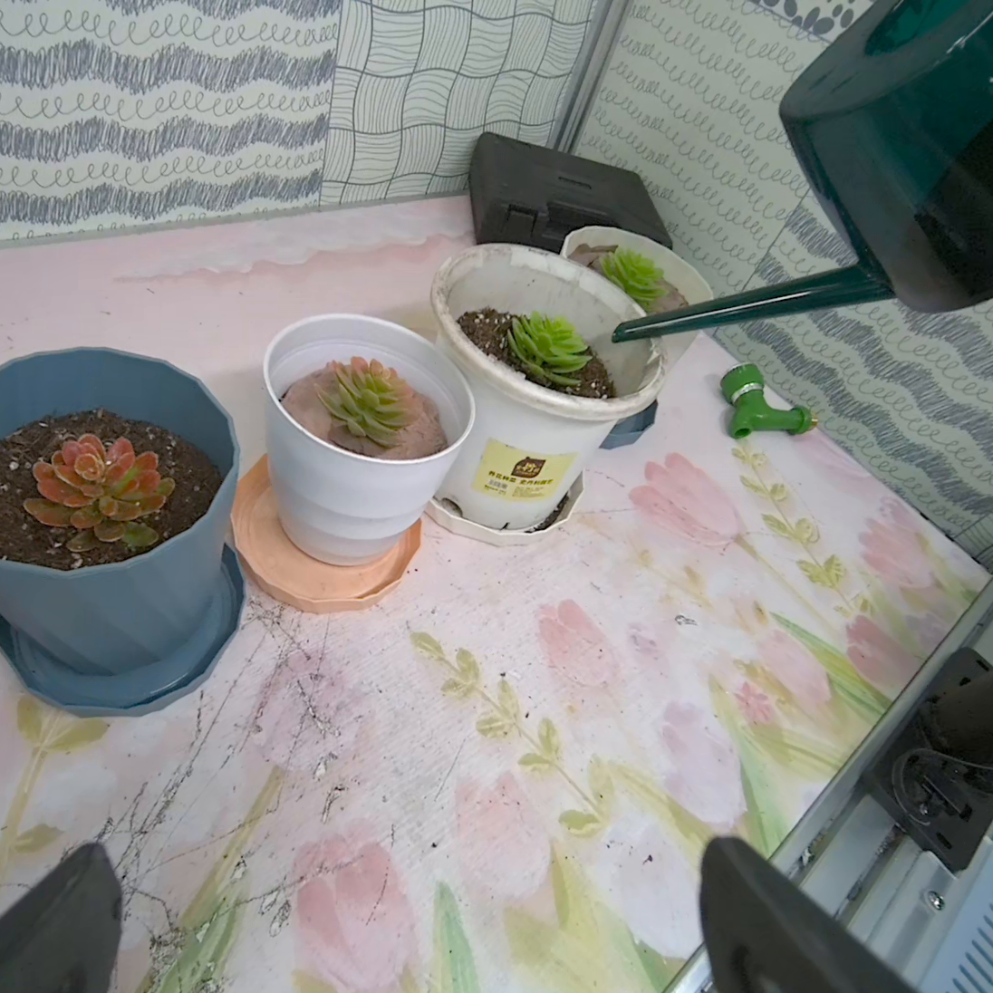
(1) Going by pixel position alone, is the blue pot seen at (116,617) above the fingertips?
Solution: yes
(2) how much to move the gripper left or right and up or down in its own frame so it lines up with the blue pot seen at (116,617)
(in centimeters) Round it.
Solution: left by 14 cm and down by 7 cm
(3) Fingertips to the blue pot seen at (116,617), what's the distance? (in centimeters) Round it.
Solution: 23 cm
